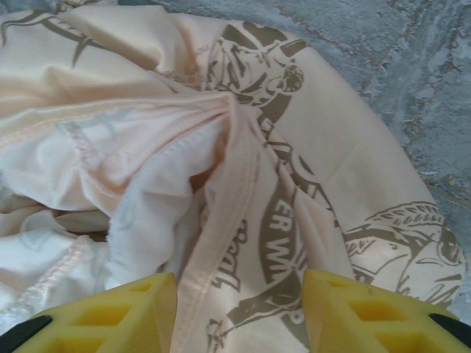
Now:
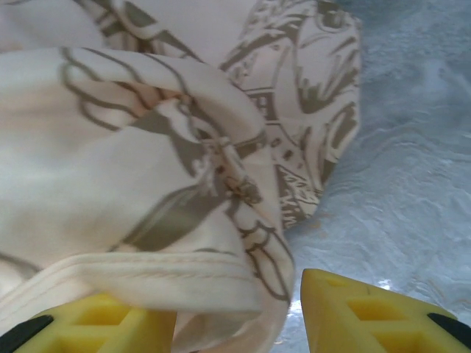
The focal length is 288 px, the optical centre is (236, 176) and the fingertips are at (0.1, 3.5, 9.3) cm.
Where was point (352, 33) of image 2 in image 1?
[461, 271]
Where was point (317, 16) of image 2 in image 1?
[439, 243]
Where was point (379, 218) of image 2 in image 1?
out of view
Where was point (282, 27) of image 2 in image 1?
[408, 237]
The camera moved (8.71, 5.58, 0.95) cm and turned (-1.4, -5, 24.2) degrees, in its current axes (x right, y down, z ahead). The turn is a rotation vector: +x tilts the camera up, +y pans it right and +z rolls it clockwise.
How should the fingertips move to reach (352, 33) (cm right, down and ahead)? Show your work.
In image 1: (461, 271)
Lens distortion: small
With the camera's turn undone = (461, 271) rotated by (1.4, 5, -24.2) degrees = (523, 157)
Shift in x = 523 - 352 = 171 px
Pixels from centre = 523 - 236 = 287 px
Depth = (focal length × move right - pixels from centre × move ahead) / shift = (288 × 8.71 - 287 × 0.95) / 171 = (2508.48 - 272.65) / 171 = 2235.83 / 171 = 13.1 cm
Right of the camera = (x - centre x) × depth / focal length = (352 - 236) × 13.1 / 288 = 5.3 cm
Down from the camera = (y - centre y) × depth / focal length = (33 - 176) × 13.1 / 288 = -6.5 cm
Offset = (right, down, depth) - fingertips = (5.3, -6.5, 13.1) - (0.1, 3.5, 9.3) = (5.2, -10.0, 3.8) cm
Between the fingers? no
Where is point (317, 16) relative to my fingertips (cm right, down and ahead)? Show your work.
In image 1: (439, 243)
Lens distortion: small
With the camera's turn undone = (439, 243) rotated by (1.4, 5, -24.2) degrees = (487, 140)
Shift in x = 487 - 317 = 170 px
Pixels from centre = 487 - 236 = 251 px
Depth = (focal length × move right - pixels from centre × move ahead) / shift = (288 × 8.71 - 251 × 0.95) / 170 = (2508.48 - 238.45) / 170 = 2270.03 / 170 = 13.4 cm
Right of the camera = (x - centre x) × depth / focal length = (317 - 236) × 13.4 / 288 = 3.8 cm
Down from the camera = (y - centre y) × depth / focal length = (16 - 176) × 13.4 / 288 = -7.4 cm
Offset = (right, down, depth) - fingertips = (3.8, -7.4, 13.4) - (0.1, 3.5, 9.3) = (3.7, -10.9, 4.1) cm
Between the fingers? no
